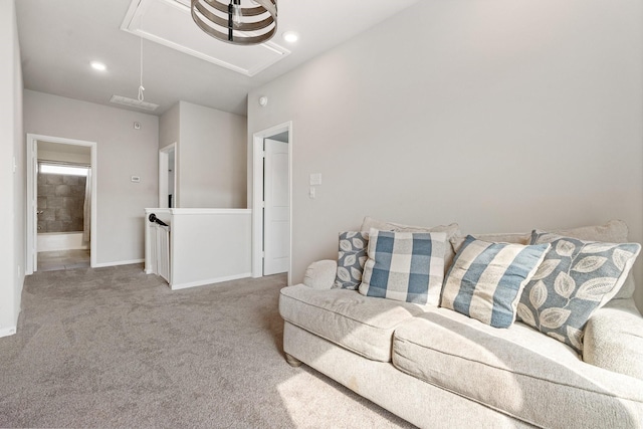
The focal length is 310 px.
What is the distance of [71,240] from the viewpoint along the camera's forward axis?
735 centimetres

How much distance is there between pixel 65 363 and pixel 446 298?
2337 mm

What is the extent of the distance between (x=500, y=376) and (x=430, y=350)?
10.3 inches

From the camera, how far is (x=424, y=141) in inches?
93.4

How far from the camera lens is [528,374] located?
103 cm

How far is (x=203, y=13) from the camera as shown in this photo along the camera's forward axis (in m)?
1.59

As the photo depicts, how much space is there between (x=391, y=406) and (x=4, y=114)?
3.18m

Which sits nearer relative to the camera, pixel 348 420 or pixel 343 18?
pixel 348 420

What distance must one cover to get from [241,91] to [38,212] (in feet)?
21.1

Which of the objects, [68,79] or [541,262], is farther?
[68,79]

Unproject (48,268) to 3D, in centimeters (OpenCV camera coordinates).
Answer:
(-425, 84, 476)

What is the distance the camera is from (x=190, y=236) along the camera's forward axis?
3.71 meters

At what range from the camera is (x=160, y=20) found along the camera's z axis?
2.61 m

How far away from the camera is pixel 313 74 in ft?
10.8

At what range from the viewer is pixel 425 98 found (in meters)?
2.37

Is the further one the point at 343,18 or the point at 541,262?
the point at 343,18

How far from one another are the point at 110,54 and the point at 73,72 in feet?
2.90

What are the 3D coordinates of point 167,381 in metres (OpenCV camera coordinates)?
(-0.87, 0.94, 1.72)

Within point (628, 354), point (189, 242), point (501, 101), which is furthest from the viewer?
point (189, 242)

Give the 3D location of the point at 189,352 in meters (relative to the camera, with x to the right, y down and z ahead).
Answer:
(-0.89, 0.93, 2.07)

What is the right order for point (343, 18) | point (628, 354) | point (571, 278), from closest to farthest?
point (628, 354), point (571, 278), point (343, 18)

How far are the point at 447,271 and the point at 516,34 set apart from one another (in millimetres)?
1546

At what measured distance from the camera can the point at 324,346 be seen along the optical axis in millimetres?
1685
